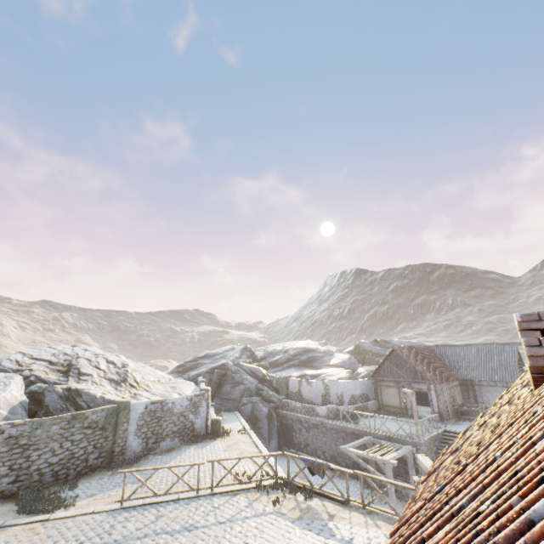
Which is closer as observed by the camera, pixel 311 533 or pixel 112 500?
pixel 311 533

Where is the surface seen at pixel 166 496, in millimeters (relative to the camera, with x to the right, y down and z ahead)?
(-4423, 9396, 11367)

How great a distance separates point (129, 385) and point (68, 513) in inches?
516

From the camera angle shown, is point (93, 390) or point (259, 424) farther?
point (259, 424)

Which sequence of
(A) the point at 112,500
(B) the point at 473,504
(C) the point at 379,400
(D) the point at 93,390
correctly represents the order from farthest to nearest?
(C) the point at 379,400, (D) the point at 93,390, (A) the point at 112,500, (B) the point at 473,504

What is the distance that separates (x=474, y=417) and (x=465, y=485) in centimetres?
2616

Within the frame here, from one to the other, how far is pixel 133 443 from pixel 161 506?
6108 millimetres

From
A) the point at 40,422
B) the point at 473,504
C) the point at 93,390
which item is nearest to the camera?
the point at 473,504

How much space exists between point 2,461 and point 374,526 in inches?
601

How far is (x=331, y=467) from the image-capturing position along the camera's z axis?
11.3m

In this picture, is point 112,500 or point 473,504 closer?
point 473,504

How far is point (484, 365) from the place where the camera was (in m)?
24.6

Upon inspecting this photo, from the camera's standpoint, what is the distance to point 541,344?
4.18 meters

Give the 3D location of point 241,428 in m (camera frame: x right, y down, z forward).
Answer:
(-2.27, 11.80, 20.47)

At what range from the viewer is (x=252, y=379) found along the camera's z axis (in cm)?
2972

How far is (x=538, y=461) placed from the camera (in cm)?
212

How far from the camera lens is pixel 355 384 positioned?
25.8 m

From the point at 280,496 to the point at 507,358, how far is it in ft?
78.6

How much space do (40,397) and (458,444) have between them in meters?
20.9

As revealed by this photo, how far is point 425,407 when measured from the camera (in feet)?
89.9

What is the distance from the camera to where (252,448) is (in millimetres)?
16922

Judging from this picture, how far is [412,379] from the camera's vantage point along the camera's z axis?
936 inches

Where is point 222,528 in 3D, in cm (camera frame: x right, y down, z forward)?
(-171, 883, 938)
